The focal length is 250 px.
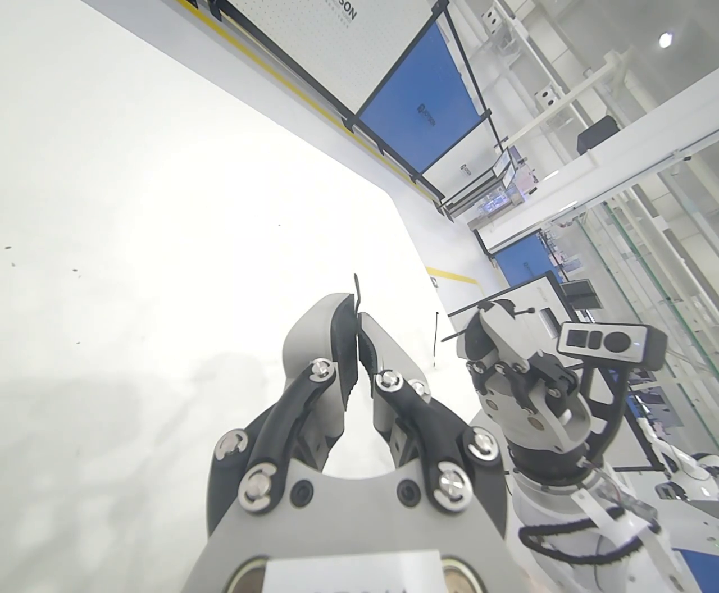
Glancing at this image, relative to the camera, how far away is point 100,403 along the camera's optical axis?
14.2 cm

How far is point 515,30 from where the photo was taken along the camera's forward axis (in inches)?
114.34

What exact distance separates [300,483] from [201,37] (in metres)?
1.918

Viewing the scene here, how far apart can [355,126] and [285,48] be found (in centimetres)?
70.9

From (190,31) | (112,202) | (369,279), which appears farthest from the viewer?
(190,31)

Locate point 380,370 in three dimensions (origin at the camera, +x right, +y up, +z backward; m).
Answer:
(0.011, -0.027, -0.093)

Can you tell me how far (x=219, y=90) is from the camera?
31.6 cm

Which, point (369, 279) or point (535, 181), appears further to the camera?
point (535, 181)

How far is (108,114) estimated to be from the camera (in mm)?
203

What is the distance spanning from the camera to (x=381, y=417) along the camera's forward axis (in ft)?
0.286

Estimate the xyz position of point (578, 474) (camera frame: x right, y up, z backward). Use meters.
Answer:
(0.180, -0.139, -0.197)

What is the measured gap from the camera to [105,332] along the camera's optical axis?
15.4cm

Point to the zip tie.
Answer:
(355, 286)

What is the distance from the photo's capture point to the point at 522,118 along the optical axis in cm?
319.1

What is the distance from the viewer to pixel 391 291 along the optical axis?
0.466 meters

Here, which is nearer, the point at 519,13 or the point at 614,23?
the point at 614,23

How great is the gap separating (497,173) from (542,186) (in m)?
0.792

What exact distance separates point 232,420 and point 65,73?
0.958 feet
